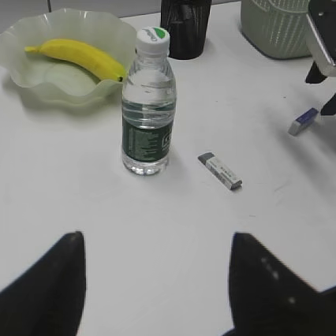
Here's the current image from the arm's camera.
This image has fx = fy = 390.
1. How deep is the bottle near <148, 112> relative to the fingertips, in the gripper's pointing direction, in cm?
28.9cm from the fingertips.
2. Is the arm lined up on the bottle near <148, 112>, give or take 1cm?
no
